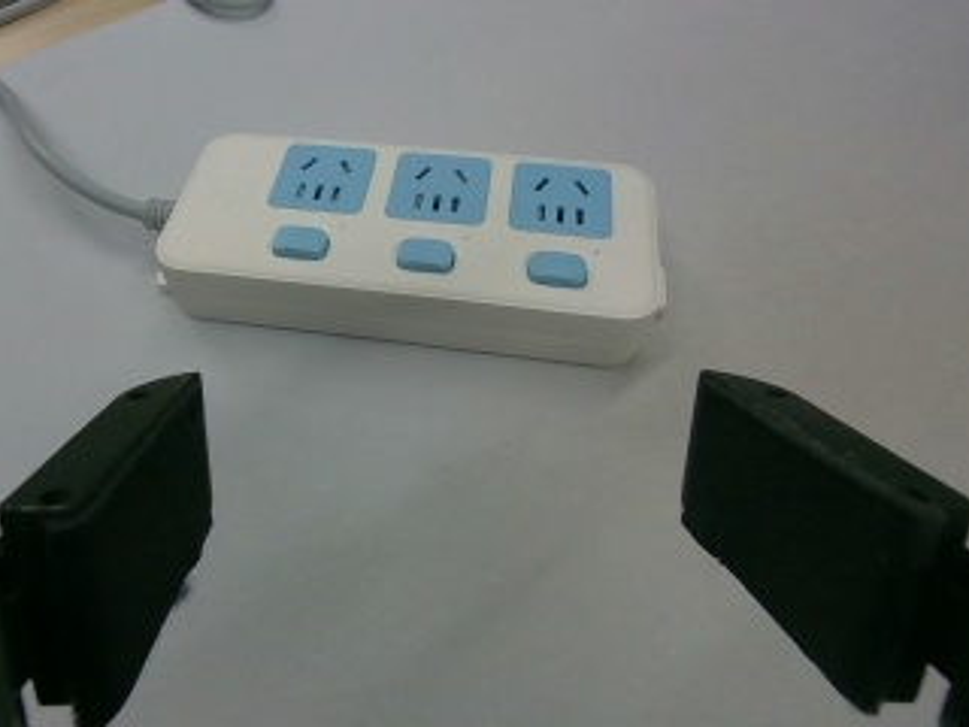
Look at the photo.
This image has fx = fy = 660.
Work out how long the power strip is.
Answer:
~16.4 centimeters
